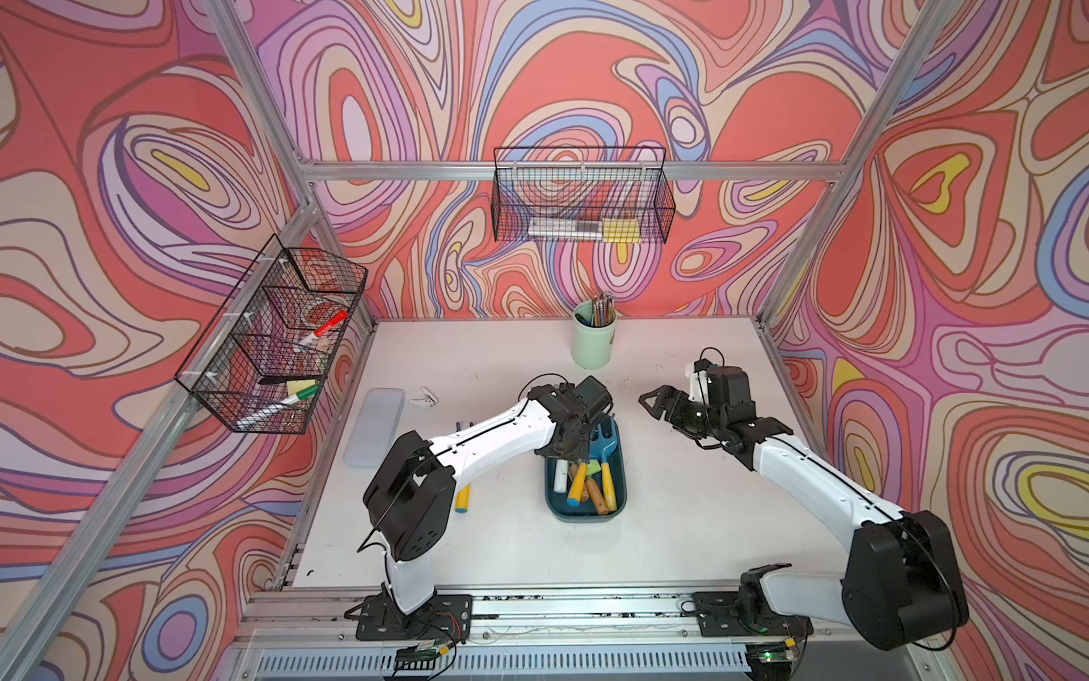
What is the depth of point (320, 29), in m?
0.728
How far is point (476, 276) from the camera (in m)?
1.163
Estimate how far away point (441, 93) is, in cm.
82.5
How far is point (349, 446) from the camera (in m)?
0.955
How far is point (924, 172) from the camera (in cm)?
73.7
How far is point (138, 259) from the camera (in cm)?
56.8
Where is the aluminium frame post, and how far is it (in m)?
(812, 242), 1.049 m
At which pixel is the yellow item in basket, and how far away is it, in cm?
(628, 226), 92.6 cm
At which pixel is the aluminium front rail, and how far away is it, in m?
(587, 635), 0.737 m
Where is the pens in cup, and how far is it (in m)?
(602, 310), 1.029 m
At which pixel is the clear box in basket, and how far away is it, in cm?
(553, 230), 83.8 cm
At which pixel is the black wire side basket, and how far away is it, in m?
(258, 367), 0.753 m
